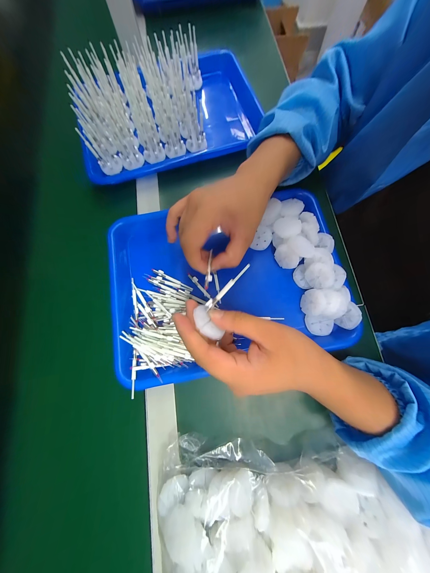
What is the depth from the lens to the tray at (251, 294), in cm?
26.5
